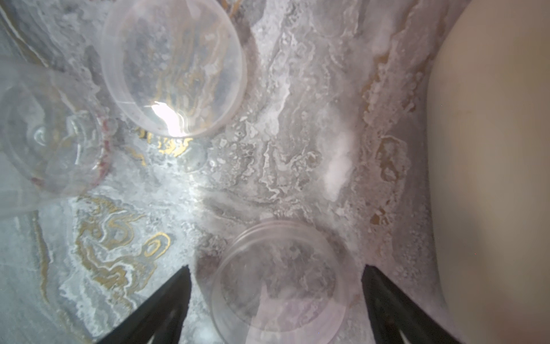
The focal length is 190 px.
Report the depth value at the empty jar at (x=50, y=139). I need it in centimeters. Approximately 9.0 cm.
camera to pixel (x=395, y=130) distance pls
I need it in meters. Somewhere near 0.093 m.
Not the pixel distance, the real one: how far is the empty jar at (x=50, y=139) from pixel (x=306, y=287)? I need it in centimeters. Around 14.3 cm, point to point.
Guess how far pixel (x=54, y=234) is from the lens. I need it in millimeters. Roughly 98 mm from the viewpoint.
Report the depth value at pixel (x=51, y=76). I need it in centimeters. It's 8.5 cm away.
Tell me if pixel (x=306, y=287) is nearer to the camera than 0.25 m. Yes
